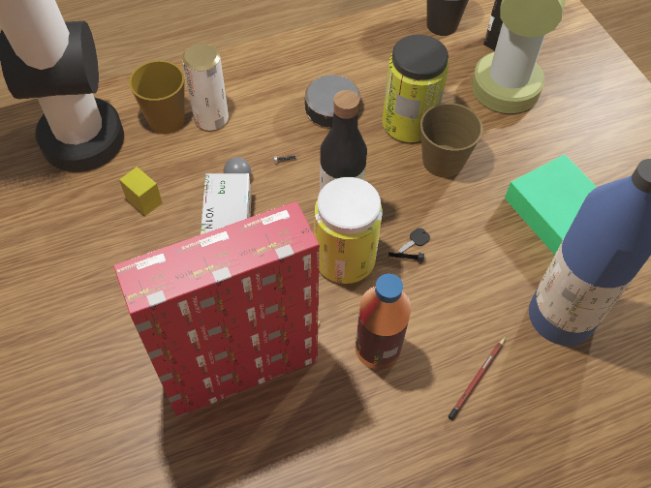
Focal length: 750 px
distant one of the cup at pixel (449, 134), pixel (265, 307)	cup at pixel (449, 134)
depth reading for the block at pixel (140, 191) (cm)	102.7
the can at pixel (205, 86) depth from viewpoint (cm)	106.4
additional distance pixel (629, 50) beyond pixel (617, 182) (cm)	154.9
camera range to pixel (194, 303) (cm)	70.4
